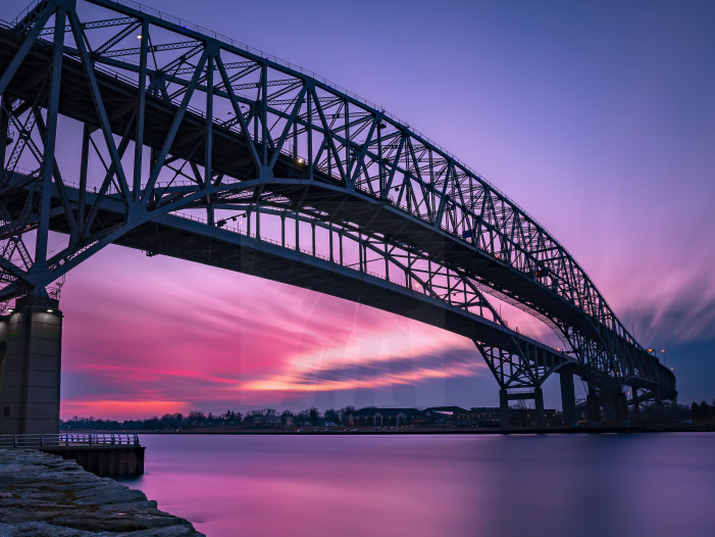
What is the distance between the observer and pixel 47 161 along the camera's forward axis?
82.4ft

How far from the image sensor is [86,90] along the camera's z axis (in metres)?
30.8

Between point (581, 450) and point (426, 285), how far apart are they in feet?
72.7

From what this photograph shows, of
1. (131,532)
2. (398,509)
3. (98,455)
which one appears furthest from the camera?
(98,455)

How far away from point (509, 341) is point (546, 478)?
4935 cm

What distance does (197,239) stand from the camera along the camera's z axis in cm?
4116

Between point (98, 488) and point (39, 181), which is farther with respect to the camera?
point (39, 181)

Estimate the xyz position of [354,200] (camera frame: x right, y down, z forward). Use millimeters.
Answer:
(-307, -5564, 48804)

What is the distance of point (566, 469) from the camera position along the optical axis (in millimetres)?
35148

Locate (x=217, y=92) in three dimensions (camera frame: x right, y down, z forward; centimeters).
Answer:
(-829, -1035, 3501)

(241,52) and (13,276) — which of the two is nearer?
(13,276)

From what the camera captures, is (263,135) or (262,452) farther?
(262,452)

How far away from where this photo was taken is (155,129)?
116 feet

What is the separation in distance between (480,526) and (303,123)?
33.2 meters

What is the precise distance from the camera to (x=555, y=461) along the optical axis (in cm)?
4110

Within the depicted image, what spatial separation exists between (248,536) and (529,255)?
2694 inches

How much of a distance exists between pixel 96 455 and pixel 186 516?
14.7 metres

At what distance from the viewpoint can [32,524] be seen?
7.14 m

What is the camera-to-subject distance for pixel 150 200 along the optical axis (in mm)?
30648

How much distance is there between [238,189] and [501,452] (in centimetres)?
3580

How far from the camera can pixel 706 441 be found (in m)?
78.8

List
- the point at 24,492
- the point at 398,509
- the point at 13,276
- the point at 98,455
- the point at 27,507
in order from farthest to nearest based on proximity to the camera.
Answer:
the point at 98,455 > the point at 13,276 > the point at 398,509 > the point at 24,492 > the point at 27,507

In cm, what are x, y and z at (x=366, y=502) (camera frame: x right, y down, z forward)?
(33, 874, 2138)
